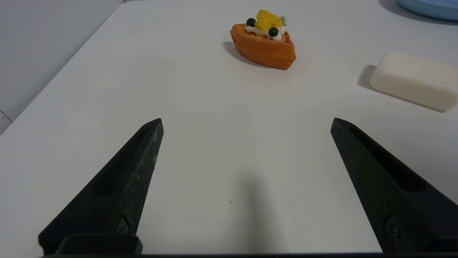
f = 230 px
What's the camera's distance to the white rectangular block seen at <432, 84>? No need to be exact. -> 9 inches.
